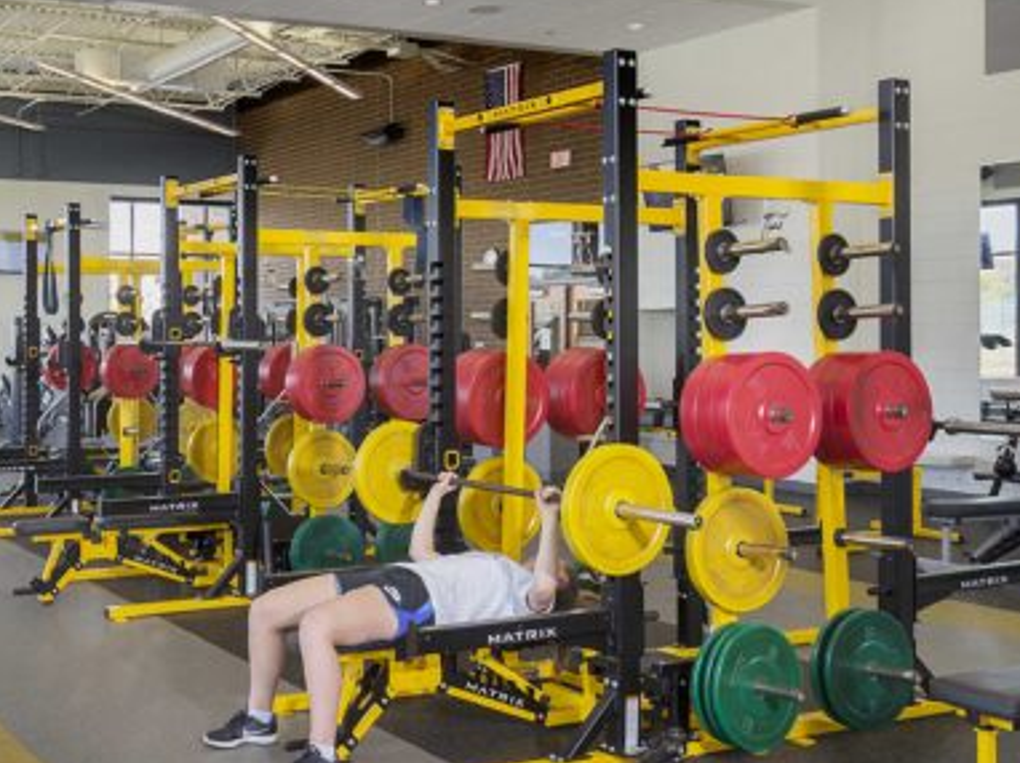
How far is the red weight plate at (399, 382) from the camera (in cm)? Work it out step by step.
Endpoints: (405, 342), (405, 421)
Actual size ≈ 32.5 cm
Size in the image = 421 - 342 = 79 px
Focal length ≈ 1480 px
Depth = focal length × actual size / size in the image = 1480 × 32.5 / 79 = 608.9 cm
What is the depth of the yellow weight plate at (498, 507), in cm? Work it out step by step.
Endpoints: (498, 456), (498, 553)
Actual size ≈ 32.1 cm
Size in the image = 553 - 456 = 97 px
Depth = focal length × actual size / size in the image = 1480 × 32.1 / 97 = 489.8 cm
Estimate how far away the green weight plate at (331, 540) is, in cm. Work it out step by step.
Endpoints: (290, 543), (366, 543)
Actual size ≈ 31.6 cm
Size in the image = 366 - 290 = 76 px
Depth = focal length × actual size / size in the image = 1480 × 31.6 / 76 = 615.4 cm
